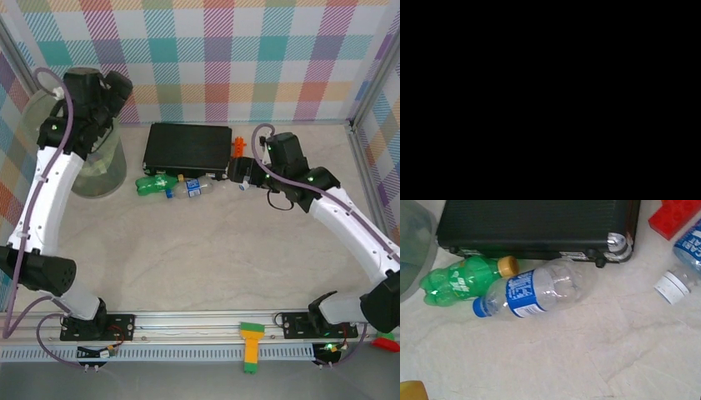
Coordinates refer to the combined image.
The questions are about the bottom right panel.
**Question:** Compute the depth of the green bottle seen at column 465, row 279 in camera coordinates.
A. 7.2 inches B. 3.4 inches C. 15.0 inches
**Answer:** C

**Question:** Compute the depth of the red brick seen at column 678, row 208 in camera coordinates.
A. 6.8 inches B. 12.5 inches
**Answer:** B

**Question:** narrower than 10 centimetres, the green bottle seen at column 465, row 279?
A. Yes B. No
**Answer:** A

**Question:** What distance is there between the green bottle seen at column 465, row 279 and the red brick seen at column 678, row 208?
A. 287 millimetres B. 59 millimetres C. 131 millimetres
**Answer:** A

